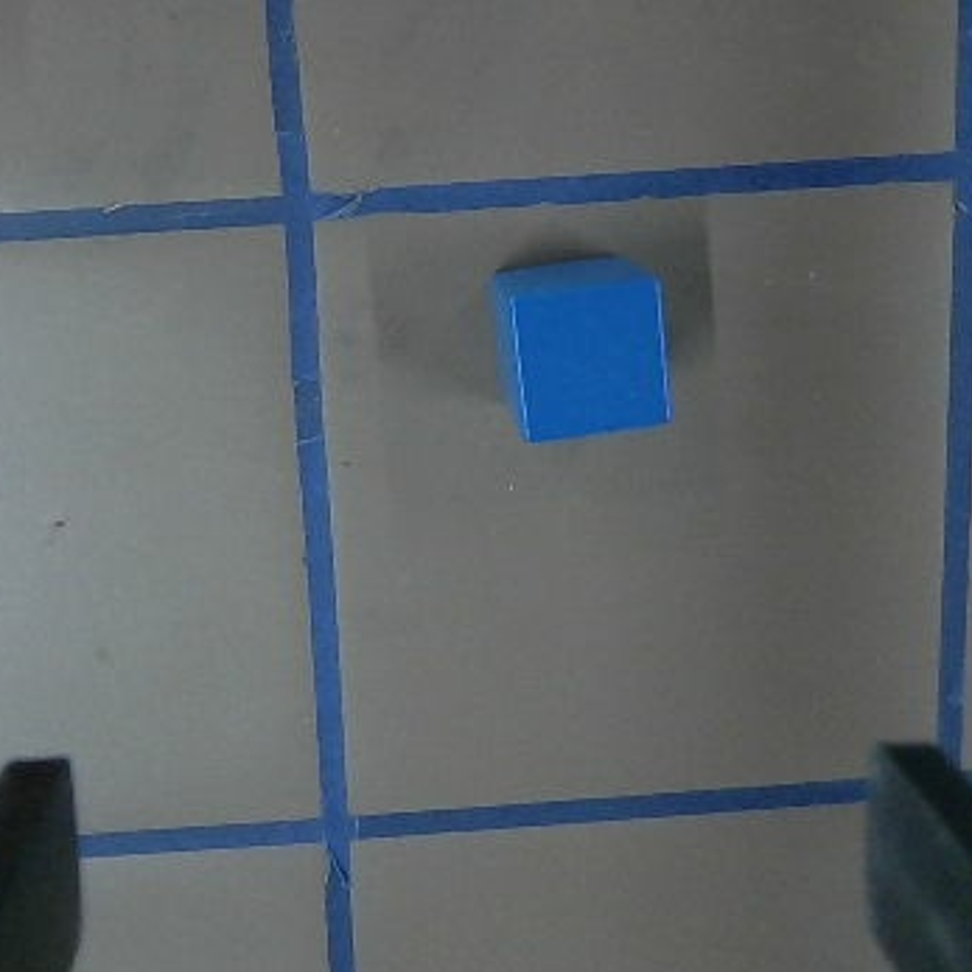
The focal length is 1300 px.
Robot, is the blue block at x=581, y=323 under 100 mm from your finger tips? Return a boolean.

false

